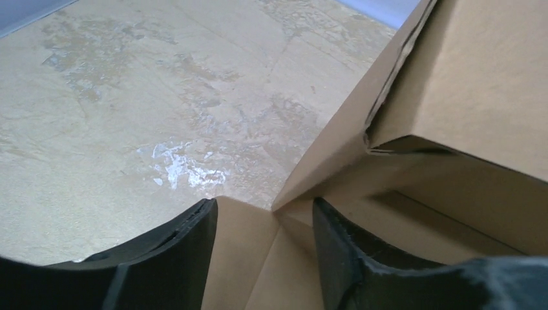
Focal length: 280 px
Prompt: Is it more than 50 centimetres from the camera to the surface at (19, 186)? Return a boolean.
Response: False

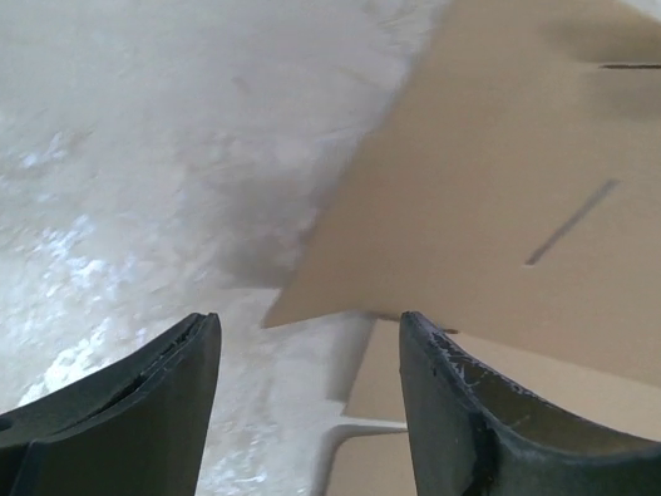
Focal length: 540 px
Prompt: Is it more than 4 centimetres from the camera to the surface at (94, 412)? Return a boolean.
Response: True

